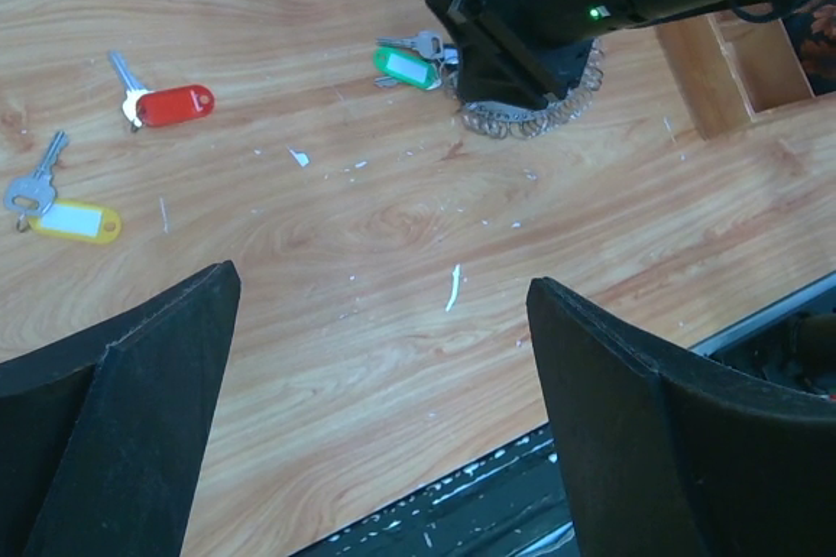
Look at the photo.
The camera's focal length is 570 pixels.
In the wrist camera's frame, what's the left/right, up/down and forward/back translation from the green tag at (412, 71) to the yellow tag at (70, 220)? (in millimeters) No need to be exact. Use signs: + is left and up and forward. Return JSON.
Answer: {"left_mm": 202, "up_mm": -109, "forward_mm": -96}
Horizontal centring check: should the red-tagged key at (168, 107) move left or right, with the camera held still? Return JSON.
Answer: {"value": "right"}
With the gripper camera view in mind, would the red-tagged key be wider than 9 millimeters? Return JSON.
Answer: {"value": true}
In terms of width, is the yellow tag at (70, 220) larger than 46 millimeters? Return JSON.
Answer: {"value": false}
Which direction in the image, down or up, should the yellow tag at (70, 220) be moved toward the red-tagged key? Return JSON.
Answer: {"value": "up"}
